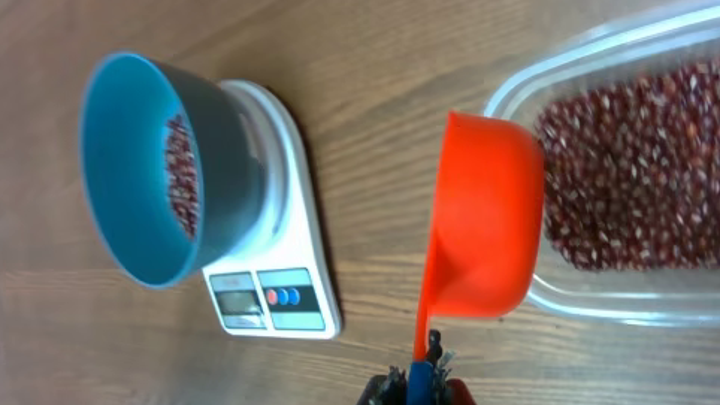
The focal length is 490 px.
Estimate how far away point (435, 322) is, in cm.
34.8
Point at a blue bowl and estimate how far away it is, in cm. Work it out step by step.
Pixel: (142, 91)
Opposite edges: (119, 54), (206, 265)
Size in pixels = √((206 − 119)² + (265 − 54)²) = 228 px
True size ≈ 16.0 cm
Depth = focal length × true size / size in pixels = 490 × 16.0 / 228 = 34.4 cm
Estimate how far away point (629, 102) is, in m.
0.23
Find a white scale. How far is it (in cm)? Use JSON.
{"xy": [268, 280], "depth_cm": 41.1}
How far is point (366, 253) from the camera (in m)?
0.37
